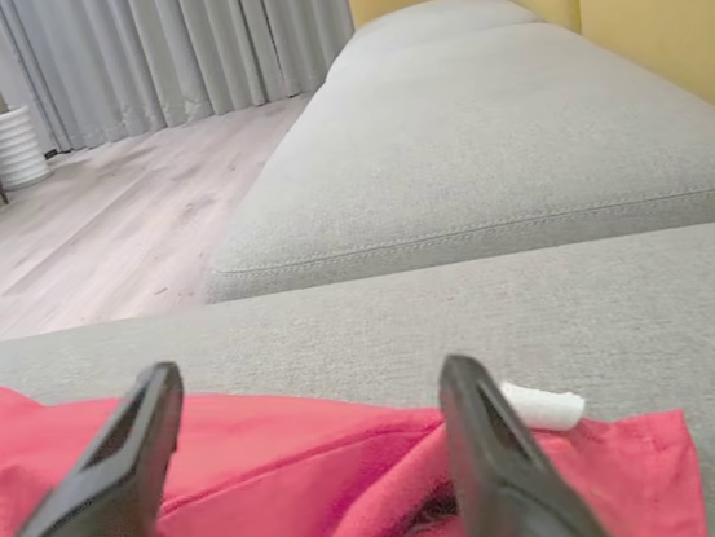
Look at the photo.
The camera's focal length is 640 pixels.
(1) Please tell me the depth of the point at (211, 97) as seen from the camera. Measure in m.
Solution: Approx. 3.74 metres.
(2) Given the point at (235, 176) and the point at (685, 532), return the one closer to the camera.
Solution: The point at (685, 532).
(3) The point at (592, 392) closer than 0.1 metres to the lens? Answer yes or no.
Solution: No.
